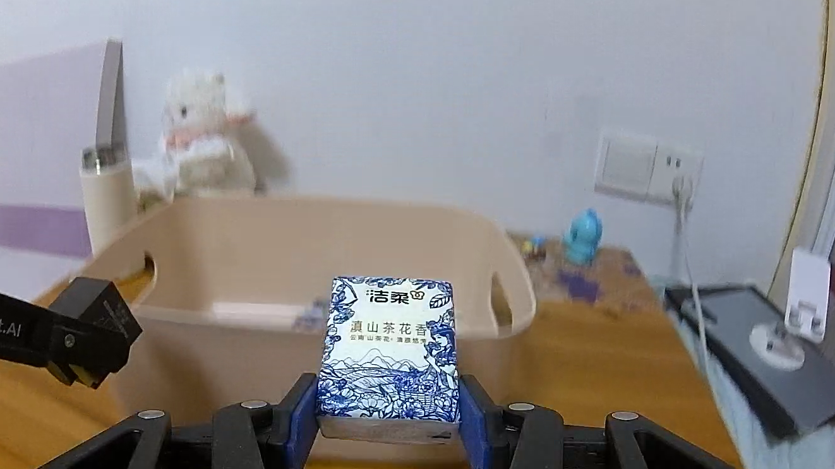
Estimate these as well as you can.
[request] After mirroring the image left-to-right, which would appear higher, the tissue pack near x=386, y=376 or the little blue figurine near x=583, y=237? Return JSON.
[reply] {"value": "the little blue figurine"}
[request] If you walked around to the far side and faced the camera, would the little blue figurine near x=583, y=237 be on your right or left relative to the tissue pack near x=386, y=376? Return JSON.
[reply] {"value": "left"}
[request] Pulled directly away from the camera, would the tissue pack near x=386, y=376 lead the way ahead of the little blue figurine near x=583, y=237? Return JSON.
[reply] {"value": "no"}
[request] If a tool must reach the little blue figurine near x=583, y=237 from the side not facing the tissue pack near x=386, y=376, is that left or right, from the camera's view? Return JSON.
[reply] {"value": "right"}
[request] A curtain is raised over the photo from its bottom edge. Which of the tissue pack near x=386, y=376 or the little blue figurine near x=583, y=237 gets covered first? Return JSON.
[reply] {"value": "the tissue pack"}
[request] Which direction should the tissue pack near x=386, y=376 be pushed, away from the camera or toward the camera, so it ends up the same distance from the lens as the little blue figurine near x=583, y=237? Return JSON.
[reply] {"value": "away from the camera"}
